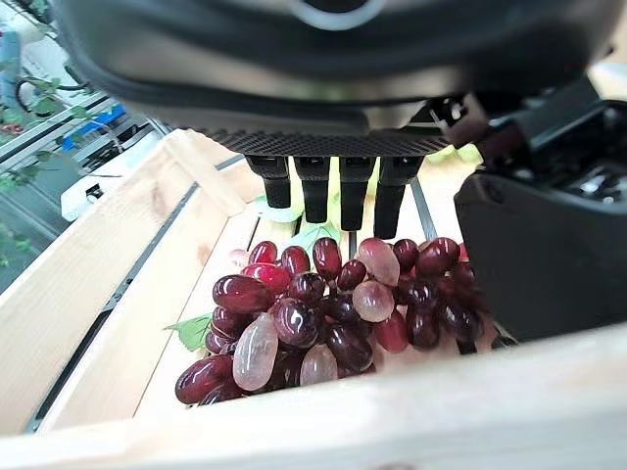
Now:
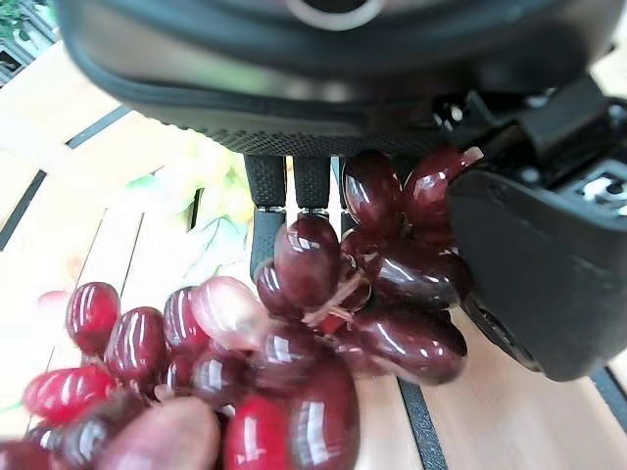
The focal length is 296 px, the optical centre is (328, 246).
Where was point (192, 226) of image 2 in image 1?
[295, 234]
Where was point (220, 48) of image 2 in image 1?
on the gripper
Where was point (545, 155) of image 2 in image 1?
on the gripper
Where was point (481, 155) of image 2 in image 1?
on the gripper
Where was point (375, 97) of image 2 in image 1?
on the gripper
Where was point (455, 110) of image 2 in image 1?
on the gripper
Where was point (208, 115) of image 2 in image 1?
on the gripper
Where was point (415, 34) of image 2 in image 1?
on the gripper
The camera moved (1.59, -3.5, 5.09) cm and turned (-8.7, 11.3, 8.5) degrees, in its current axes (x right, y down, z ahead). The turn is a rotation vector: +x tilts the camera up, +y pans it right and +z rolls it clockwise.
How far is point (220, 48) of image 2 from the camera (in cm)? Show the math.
Match in image 1: it moves with the camera, so can't triangulate
Depth ~ 4.4 cm
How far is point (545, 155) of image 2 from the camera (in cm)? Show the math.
Match in image 1: it moves with the camera, so can't triangulate
Depth ~ 5.0 cm
